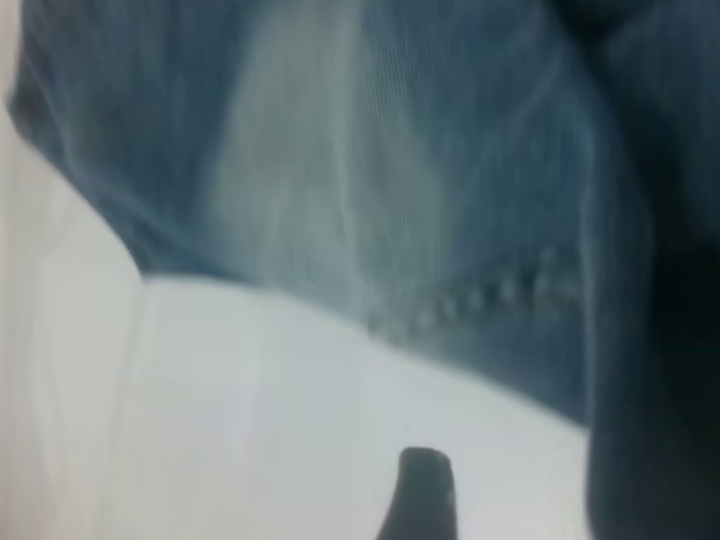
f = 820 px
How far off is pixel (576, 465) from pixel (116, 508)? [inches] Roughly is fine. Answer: 12
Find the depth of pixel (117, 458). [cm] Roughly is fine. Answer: 45
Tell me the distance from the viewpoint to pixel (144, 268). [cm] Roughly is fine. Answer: 39
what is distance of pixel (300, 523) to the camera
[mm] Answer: 354
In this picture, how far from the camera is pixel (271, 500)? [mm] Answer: 364
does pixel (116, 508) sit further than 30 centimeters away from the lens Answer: yes
